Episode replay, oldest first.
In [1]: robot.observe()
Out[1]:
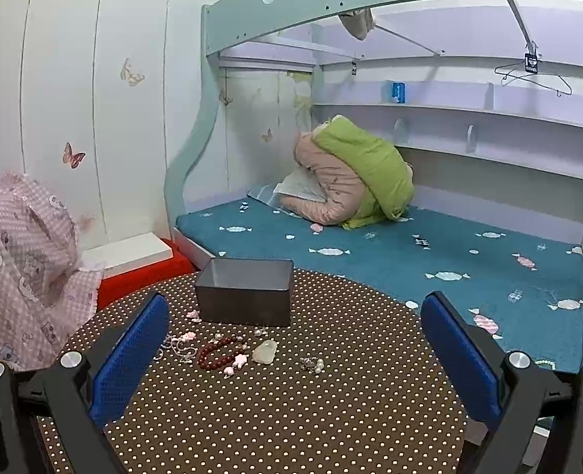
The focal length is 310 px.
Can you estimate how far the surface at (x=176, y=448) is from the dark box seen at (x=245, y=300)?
about 0.237 m
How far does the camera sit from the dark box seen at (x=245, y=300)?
about 0.448 m
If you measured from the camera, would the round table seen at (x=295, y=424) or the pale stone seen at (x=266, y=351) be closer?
the round table
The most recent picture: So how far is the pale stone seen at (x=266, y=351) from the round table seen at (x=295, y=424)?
about 0.123 m
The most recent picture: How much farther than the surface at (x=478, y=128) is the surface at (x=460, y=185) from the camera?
about 0.216 m
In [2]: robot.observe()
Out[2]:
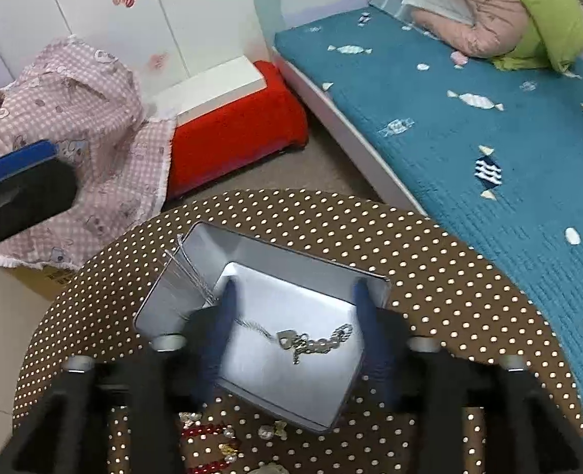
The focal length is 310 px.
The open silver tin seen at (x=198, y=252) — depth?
about 0.231 m
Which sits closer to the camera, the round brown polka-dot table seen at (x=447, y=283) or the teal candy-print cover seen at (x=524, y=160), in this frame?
the round brown polka-dot table
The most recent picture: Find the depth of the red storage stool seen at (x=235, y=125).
about 1.116 m
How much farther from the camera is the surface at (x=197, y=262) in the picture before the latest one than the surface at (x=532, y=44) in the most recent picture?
0.870 m
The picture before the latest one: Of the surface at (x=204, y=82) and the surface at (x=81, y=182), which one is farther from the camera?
the surface at (x=204, y=82)
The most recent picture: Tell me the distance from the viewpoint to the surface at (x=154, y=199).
about 1.018 m
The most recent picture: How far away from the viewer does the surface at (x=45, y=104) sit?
about 0.607 m
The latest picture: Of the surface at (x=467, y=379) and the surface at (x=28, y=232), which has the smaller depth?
the surface at (x=467, y=379)
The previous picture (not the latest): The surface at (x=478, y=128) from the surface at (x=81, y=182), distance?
about 2.064 m
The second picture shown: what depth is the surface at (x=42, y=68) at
about 0.667 m
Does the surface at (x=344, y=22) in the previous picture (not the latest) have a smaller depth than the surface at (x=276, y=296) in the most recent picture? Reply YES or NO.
NO
